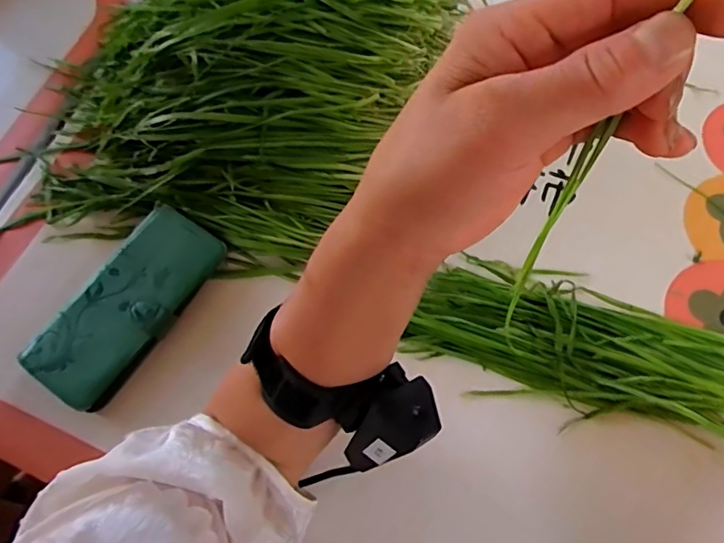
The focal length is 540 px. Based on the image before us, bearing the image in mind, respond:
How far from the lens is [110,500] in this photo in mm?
277

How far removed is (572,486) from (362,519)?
145 mm

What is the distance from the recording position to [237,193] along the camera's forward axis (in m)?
0.468

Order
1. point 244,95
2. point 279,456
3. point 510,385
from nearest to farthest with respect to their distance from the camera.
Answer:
point 279,456
point 510,385
point 244,95

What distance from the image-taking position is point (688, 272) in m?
0.419

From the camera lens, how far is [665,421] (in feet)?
1.222

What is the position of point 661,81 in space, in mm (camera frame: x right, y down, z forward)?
(85, -54, 149)

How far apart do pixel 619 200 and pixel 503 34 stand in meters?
0.328

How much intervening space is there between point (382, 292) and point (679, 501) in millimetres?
280

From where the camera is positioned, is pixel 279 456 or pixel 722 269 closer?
pixel 279 456

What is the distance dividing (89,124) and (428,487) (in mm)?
441

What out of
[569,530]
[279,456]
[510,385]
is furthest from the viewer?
[510,385]

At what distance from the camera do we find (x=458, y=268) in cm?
43.7

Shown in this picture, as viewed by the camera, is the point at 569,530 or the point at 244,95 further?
the point at 244,95

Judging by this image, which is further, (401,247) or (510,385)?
(510,385)

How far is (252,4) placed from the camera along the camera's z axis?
1.432ft

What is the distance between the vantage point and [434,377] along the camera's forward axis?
1.311ft

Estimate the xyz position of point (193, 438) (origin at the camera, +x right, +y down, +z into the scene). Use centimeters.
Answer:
(-8.9, 8.8, 29.3)

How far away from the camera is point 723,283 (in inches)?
16.20

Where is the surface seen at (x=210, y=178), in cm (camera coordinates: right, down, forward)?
(-13.0, -8.0, 47.5)

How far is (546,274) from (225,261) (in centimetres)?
26.3

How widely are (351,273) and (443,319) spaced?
0.210m

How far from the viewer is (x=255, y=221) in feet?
1.529
